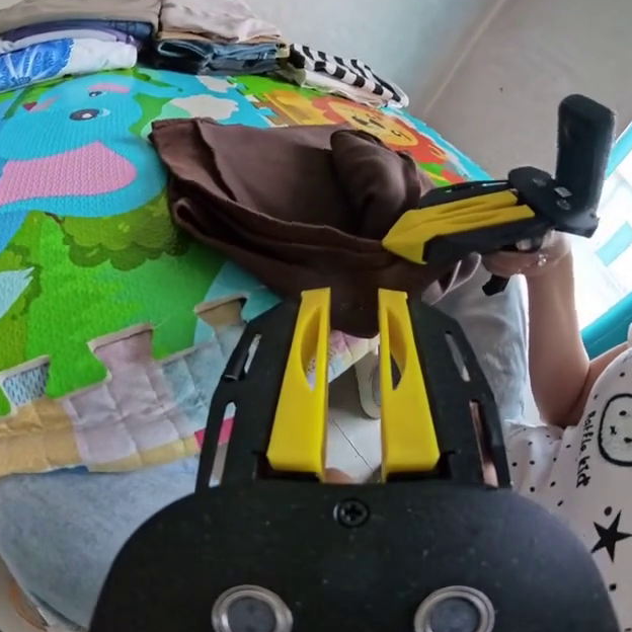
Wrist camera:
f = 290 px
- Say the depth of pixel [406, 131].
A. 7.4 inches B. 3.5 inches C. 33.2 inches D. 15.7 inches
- C
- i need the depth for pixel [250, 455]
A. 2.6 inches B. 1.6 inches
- A
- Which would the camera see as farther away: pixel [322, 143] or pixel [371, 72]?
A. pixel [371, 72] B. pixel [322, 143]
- A
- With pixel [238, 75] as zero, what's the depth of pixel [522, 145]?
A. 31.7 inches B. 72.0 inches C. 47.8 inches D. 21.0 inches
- A
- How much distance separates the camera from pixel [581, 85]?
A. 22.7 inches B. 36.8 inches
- B
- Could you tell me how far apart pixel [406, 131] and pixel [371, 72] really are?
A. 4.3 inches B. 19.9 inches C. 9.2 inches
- B
